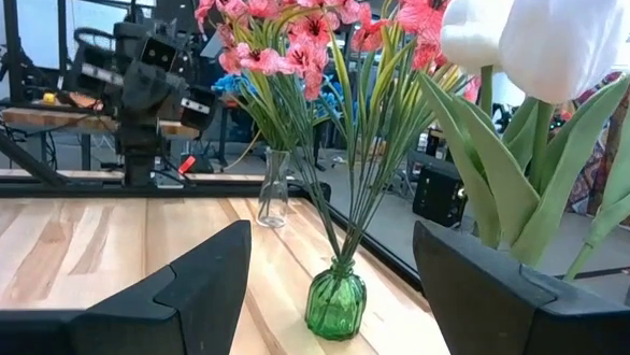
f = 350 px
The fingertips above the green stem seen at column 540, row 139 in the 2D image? no
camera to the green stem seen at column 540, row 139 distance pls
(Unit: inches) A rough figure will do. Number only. 5
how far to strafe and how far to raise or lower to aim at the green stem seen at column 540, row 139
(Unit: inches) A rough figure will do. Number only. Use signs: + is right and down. 3, -1
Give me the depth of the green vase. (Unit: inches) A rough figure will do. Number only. 15
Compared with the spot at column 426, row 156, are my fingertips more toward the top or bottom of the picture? bottom
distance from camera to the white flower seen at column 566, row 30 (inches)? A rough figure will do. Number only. 4
